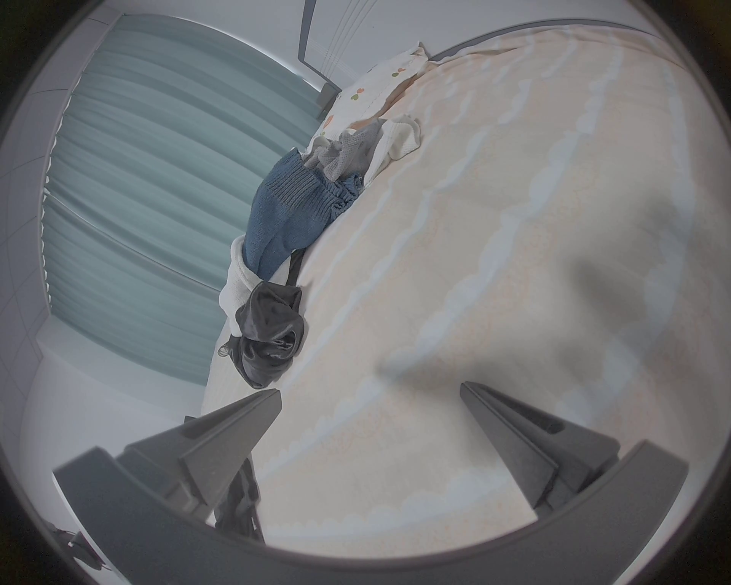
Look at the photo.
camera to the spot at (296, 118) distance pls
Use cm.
Maybe 101.8 centimeters.
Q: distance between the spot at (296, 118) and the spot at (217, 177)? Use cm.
It comes to 67.0 centimeters.
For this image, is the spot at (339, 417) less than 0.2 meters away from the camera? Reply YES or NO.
YES
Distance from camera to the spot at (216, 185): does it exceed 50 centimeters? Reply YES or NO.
YES
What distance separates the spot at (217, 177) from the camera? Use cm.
About 103.7 centimeters from the camera.
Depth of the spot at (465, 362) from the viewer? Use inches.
The depth is 3.5 inches.
